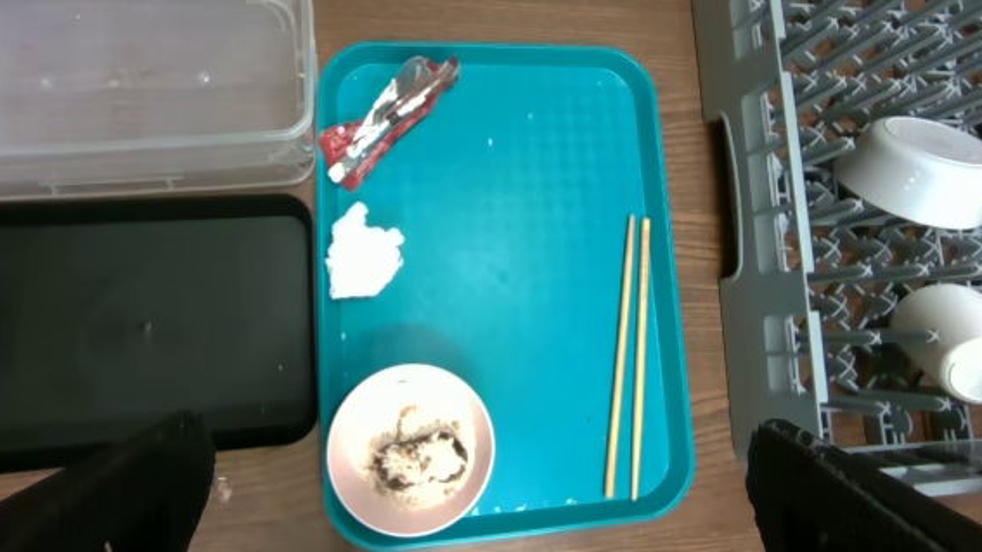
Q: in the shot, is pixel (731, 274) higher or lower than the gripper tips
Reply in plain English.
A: In the shot, pixel (731, 274) appears higher than the gripper tips.
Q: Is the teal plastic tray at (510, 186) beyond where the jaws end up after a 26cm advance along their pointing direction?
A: yes
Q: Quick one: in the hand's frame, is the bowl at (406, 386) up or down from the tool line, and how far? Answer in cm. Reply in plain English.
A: The TCP, moving up or down in gripper coordinates to center on the bowl at (406, 386), needs to go 21.7cm down.
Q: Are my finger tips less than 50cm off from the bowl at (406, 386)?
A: yes
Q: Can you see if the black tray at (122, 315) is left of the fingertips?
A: yes
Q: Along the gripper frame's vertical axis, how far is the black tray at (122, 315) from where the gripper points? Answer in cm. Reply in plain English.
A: The TCP, moving up or down in the gripper's frame to center on the black tray at (122, 315), needs to go 16.8cm down.
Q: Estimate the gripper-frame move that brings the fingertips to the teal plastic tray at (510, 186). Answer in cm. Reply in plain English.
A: Move the gripper 2.3cm right, 10.2cm down and 39.8cm forward.
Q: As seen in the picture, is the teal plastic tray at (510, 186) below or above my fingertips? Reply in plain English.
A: In the picture, the teal plastic tray at (510, 186) is above the fingertips.
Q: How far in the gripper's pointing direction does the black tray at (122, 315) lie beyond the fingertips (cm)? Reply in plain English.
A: Still 29.0cm.
